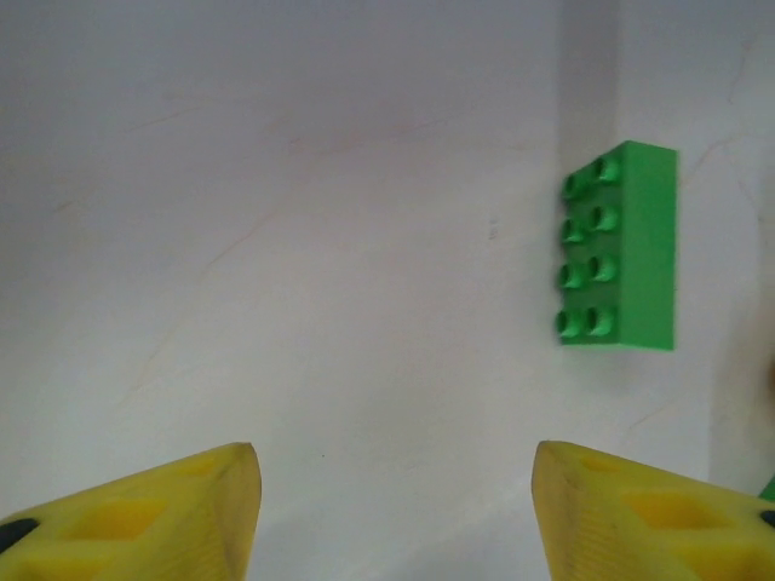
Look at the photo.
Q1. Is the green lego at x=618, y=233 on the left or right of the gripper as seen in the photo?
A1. Right, that's it.

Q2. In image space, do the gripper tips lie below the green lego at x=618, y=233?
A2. Yes.

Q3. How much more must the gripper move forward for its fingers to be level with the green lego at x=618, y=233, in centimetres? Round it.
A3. About 7 centimetres, forward only.

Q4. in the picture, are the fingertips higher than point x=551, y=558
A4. Yes.

